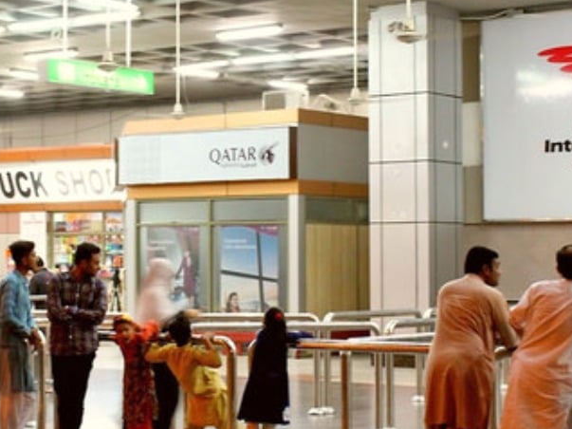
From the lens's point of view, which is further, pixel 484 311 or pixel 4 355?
pixel 4 355

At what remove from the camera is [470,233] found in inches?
854

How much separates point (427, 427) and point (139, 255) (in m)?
16.1

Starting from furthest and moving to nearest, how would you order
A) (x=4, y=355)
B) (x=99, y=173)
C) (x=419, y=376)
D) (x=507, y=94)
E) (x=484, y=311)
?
(x=99, y=173), (x=507, y=94), (x=419, y=376), (x=4, y=355), (x=484, y=311)

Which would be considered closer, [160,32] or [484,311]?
[484,311]

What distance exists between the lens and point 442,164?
69.5 ft

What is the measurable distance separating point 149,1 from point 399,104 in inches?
155

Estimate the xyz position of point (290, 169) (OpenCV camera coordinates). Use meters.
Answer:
(0.07, -0.69, 22.66)

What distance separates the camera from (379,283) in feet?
70.4

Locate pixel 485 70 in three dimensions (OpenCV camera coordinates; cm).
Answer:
(285, -206, 2138)

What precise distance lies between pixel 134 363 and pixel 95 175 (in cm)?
2154

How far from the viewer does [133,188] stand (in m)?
24.7

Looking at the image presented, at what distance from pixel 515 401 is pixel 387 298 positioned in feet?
43.1

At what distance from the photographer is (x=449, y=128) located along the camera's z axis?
838 inches

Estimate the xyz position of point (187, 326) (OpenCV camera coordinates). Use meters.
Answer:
(-0.69, 0.79, 10.30)

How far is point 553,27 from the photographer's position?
20.8 metres

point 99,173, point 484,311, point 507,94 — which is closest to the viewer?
point 484,311

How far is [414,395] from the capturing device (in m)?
16.3

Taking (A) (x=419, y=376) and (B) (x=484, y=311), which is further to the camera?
(A) (x=419, y=376)

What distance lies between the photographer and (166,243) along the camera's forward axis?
24.2 m

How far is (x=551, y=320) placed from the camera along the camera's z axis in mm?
8303

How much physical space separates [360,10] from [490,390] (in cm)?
1428

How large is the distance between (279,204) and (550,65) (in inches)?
186
